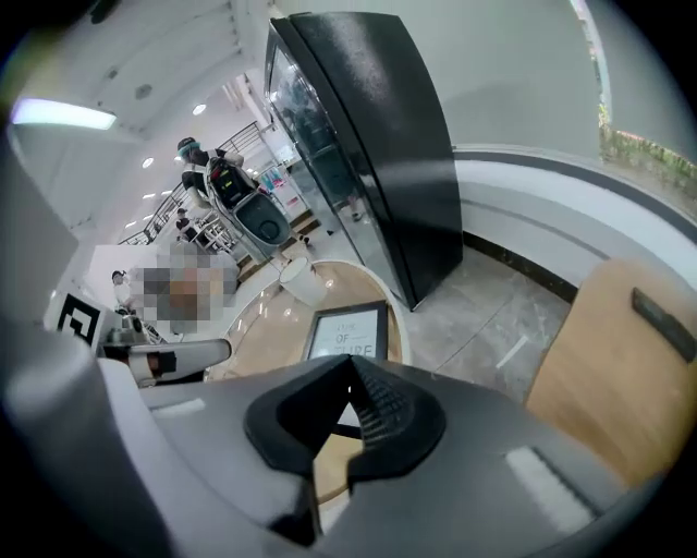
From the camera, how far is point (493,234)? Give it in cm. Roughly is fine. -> 61 cm.
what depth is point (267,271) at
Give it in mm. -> 1988 mm.
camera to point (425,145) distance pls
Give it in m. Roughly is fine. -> 0.39 m.
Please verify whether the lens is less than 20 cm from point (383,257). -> No.
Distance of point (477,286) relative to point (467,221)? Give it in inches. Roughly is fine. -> 13 in.
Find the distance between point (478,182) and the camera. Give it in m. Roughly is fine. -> 0.52 m.
